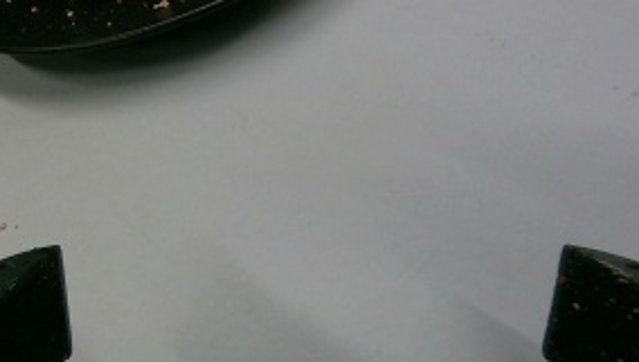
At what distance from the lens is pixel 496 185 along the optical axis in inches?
5.51

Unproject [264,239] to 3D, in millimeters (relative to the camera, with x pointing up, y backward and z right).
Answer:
(-17, -137, -16)

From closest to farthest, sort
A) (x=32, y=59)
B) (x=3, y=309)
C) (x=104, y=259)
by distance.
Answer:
(x=3, y=309) < (x=104, y=259) < (x=32, y=59)

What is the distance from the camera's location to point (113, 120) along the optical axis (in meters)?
0.177

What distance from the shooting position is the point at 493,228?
0.132 m

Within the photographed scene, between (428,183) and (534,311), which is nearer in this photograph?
(534,311)

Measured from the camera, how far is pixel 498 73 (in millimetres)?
168

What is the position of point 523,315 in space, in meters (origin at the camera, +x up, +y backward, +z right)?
(-0.031, -0.116, 0.046)

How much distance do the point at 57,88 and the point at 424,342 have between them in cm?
17.2

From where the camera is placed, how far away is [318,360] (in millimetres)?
113

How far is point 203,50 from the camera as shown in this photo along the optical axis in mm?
197

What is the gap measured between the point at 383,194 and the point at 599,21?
0.325ft

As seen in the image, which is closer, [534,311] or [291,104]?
[534,311]

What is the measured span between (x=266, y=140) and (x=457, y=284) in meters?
0.075

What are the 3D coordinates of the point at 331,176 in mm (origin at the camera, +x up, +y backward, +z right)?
(1, -148, 3)

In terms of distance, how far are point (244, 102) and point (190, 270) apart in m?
0.068

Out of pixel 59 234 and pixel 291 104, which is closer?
pixel 59 234

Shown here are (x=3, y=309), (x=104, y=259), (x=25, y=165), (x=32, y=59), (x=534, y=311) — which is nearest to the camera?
(x=3, y=309)

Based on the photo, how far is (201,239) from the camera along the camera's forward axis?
139 mm

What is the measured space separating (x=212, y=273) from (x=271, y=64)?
0.089 m

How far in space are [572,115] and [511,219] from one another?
42 millimetres

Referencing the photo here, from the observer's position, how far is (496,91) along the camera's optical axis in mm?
163

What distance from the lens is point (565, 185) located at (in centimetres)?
13.8
